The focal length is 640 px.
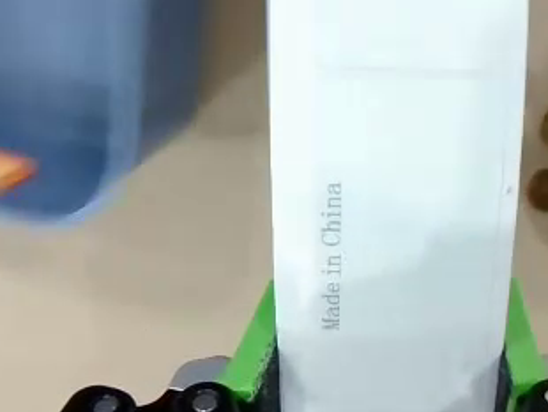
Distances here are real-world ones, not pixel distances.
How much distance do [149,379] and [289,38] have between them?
10.94 inches

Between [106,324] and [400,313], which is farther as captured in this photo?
[106,324]

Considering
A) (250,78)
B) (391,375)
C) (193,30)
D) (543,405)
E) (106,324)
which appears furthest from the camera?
(106,324)

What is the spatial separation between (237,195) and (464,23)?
20.8cm

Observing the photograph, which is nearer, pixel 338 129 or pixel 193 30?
pixel 338 129

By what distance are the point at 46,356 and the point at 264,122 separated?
7.55 inches

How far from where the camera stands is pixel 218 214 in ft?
1.000

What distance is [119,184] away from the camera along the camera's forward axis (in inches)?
8.09

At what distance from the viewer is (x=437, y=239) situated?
0.111 m

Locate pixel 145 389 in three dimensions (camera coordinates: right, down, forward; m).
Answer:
(-0.073, 0.102, 0.346)

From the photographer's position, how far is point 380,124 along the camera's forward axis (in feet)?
0.348

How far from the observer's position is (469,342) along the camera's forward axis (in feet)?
0.382

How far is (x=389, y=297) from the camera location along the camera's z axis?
0.115 m

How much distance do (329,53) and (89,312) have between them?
0.891 ft

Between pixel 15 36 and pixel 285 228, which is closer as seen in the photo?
pixel 285 228

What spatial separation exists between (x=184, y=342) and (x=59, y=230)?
0.286 ft

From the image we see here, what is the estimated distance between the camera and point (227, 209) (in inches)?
11.94

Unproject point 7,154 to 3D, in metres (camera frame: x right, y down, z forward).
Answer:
(-0.123, -0.021, 0.278)

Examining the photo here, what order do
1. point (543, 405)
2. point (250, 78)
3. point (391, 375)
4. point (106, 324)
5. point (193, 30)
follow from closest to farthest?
1. point (543, 405)
2. point (391, 375)
3. point (193, 30)
4. point (250, 78)
5. point (106, 324)

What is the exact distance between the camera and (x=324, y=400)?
0.410ft

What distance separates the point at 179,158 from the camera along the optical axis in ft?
0.987

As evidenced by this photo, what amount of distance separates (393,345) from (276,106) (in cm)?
4.9

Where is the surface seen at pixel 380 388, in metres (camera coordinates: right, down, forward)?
(0.020, 0.036, 0.122)
